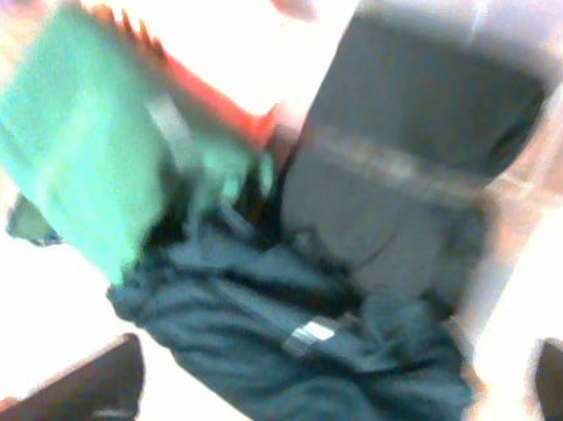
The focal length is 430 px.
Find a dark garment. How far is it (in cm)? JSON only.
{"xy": [345, 380], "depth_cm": 21.7}
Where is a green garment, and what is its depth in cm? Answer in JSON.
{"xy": [111, 152], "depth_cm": 23.6}
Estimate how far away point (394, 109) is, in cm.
24.2
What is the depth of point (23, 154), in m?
0.253
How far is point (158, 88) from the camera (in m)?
0.234
